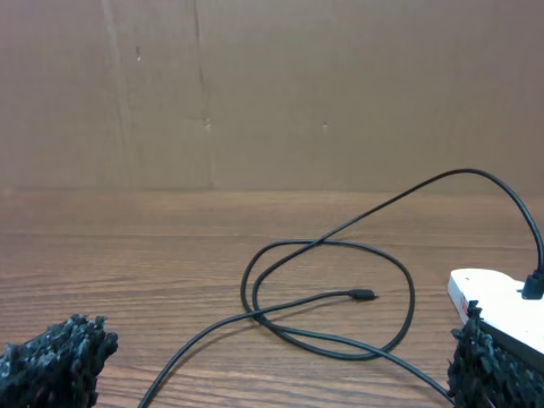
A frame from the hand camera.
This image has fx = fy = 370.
[request] Along the viewing direction, how far away is pixel <425, 339> in cm? Answer in JSON.
[reply] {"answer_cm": 33.0}
[request] Is pixel <357, 24> out past 100 cm from the camera? Answer in JSON.
[reply] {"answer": false}
[request] How far is pixel <372, 91> from pixel <357, 24> in cm? Answer in JSON.
[reply] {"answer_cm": 9.8}
[request] Estimate the camera's range to pixel <366, 84>. Answer in cm. Answer in JSON.
[reply] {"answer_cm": 55.9}
[request] Do you think pixel <296, 150> or pixel <40, 387> is closer to the camera? Answer in JSON.
[reply] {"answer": "pixel <40, 387>"}
